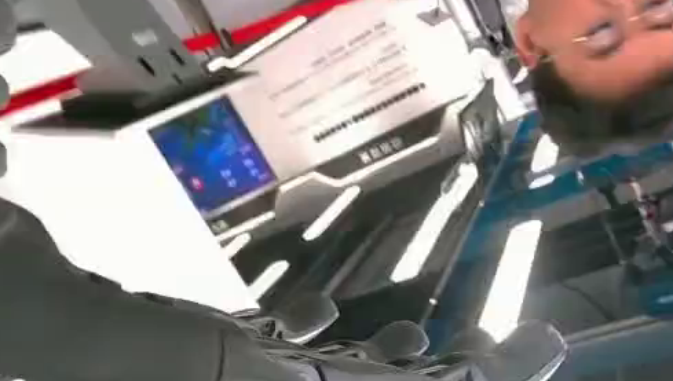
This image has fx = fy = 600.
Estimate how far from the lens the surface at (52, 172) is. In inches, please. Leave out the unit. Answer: 131.7
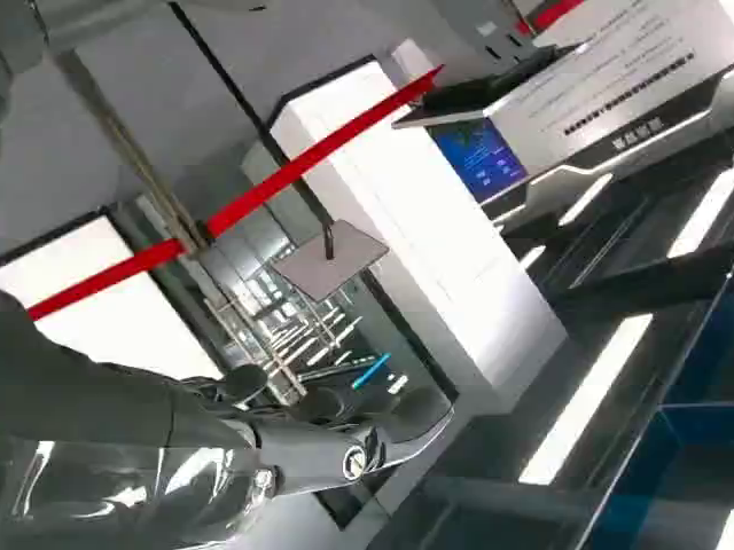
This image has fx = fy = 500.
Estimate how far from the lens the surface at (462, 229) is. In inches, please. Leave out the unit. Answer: 148.2
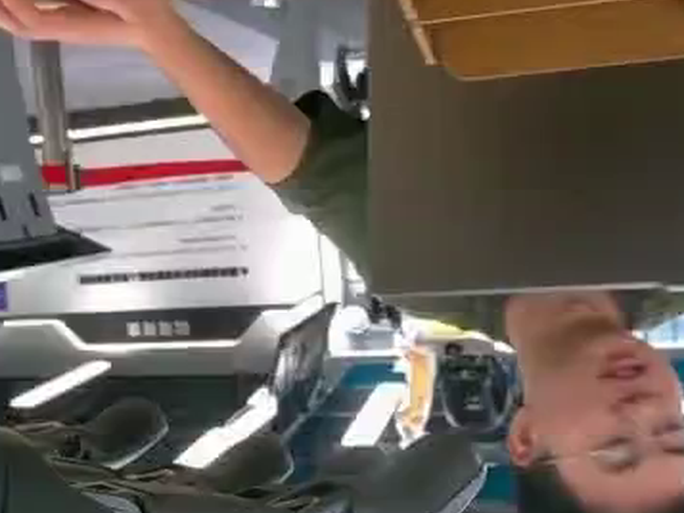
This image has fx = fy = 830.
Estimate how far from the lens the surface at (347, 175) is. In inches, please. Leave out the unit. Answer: 32.2
